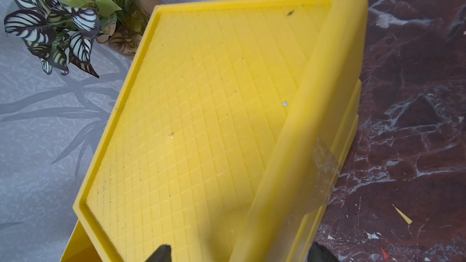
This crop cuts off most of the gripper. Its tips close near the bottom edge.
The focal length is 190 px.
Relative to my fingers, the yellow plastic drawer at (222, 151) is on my left.
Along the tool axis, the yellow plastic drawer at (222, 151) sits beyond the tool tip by 37 millimetres.
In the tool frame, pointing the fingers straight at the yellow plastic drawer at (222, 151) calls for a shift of 11 millimetres left and 34 millimetres up.
